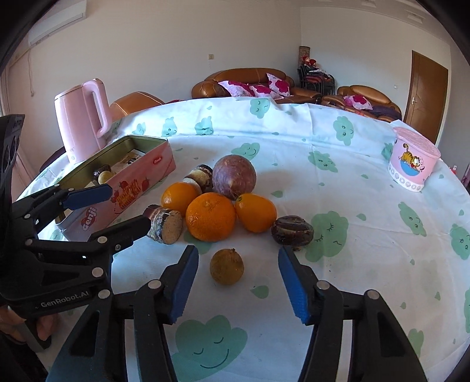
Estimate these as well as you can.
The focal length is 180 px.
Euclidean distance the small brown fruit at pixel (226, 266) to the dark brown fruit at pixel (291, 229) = 0.06 m
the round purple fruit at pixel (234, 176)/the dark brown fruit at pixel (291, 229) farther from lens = the round purple fruit
